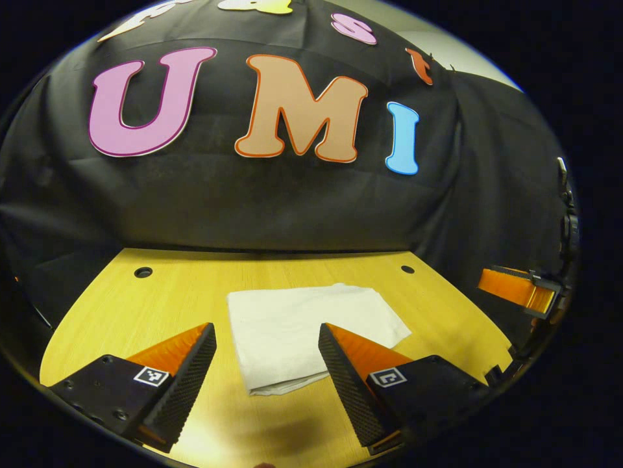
Prompt: distance from camera to the spot at pixel (279, 216)?
A) 46.2 centimeters
B) 79.5 centimeters
Response: A

Prompt: How far is the yellow wooden table seen at (168, 292) from me, looking through this camera?
A) 23.8 centimeters
B) 35.8 centimeters
Response: B

Prompt: Compare the depth of the spot at pixel (125, 158) and the spot at pixel (240, 273); which is closer to the camera?
A) the spot at pixel (125, 158)
B) the spot at pixel (240, 273)
Response: A

Prompt: Let me know how far beyond the spot at pixel (135, 286) the spot at pixel (426, 133) sits along the viewing direction.
A) 9.7 centimeters
B) 4.7 centimeters
C) 6.7 centimeters
D) 13.9 centimeters
Response: A

Prompt: What distance is the spot at pixel (213, 180) from the camera at?
A) 35.7 centimeters
B) 74.7 centimeters
C) 51.6 centimeters
D) 24.7 centimeters
Response: A

